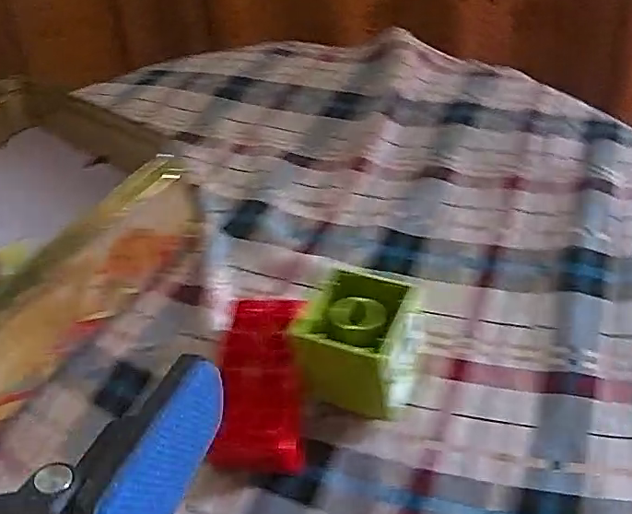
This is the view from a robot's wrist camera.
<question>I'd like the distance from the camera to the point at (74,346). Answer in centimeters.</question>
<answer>23.0 centimeters</answer>
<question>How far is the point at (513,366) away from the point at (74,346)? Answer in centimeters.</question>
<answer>18.0 centimeters</answer>
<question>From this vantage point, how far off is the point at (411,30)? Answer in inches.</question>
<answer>23.8 inches</answer>
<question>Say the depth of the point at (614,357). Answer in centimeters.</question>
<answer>18.1 centimeters</answer>
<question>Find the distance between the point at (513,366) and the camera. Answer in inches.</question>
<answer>7.6 inches</answer>
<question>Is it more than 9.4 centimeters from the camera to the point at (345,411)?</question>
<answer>yep</answer>
